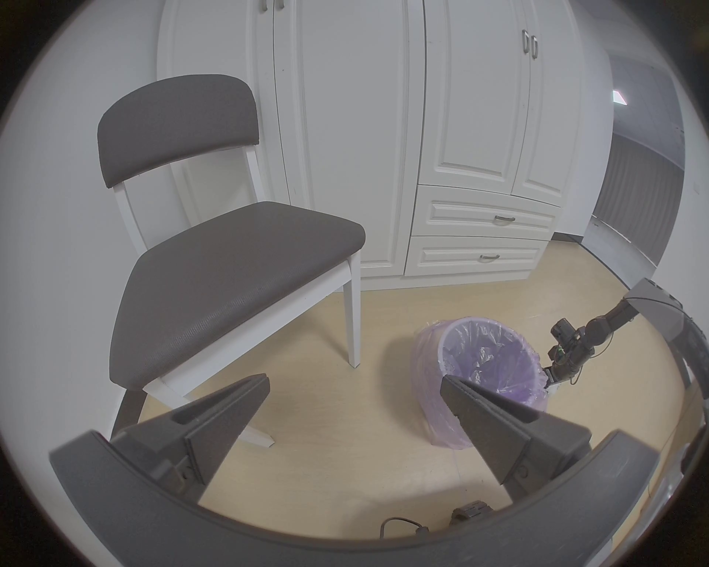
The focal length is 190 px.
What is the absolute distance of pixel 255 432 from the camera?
12.63 inches

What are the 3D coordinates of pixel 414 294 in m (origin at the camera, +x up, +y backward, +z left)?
(-0.041, -0.817, -0.263)

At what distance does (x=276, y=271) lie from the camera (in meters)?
0.210

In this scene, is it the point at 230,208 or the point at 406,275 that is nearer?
the point at 230,208

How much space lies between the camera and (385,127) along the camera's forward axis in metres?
0.432

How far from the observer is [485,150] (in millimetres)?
465

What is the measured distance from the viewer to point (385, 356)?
1.934ft

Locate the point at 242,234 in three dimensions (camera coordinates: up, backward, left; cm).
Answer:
(8.4, -29.2, 18.9)

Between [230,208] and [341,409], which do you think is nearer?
[341,409]

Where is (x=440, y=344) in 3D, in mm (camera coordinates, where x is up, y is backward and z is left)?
(-119, -350, -171)

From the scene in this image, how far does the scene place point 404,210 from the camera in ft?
1.966

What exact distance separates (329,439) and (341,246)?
0.470 meters

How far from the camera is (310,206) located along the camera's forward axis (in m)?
0.572

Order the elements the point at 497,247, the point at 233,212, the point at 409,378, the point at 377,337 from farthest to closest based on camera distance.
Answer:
the point at 497,247, the point at 377,337, the point at 409,378, the point at 233,212

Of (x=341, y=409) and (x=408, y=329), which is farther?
(x=408, y=329)

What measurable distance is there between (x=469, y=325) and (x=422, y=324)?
30.7cm

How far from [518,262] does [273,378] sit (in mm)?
1175

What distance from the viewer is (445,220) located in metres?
0.625

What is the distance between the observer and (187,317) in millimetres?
152

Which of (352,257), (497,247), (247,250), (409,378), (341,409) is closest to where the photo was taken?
(247,250)

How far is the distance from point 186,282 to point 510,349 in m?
0.604

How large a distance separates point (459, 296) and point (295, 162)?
820 millimetres

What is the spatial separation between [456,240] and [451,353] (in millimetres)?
502
